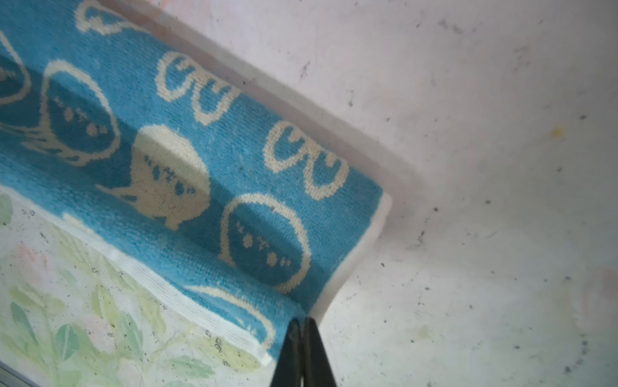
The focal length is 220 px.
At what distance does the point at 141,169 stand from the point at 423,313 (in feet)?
0.572

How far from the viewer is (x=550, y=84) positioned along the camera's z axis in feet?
0.320

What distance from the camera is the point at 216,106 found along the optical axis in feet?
0.331

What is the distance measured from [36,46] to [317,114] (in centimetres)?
14.1

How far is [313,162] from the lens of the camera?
0.099 m

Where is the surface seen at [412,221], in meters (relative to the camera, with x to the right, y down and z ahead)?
(0.055, 0.014, 0.120)

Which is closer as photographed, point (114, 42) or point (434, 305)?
point (114, 42)

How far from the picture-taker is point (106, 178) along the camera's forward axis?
11.4 cm

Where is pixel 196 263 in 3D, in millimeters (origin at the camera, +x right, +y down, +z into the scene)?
(-49, 29, 94)

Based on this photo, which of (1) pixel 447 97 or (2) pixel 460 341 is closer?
(1) pixel 447 97

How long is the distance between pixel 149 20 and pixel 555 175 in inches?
8.24

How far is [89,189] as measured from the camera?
10.1 cm

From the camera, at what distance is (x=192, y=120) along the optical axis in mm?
104

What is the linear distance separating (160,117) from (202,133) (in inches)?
0.90

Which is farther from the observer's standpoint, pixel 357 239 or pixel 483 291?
pixel 483 291

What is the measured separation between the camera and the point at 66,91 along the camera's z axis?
114 millimetres

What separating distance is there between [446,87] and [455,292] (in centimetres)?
9.9

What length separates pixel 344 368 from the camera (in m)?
0.150

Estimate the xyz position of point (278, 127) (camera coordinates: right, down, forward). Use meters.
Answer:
(-0.014, -0.027, 0.101)

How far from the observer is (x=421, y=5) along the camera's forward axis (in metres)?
0.099

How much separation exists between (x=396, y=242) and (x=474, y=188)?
1.73 inches
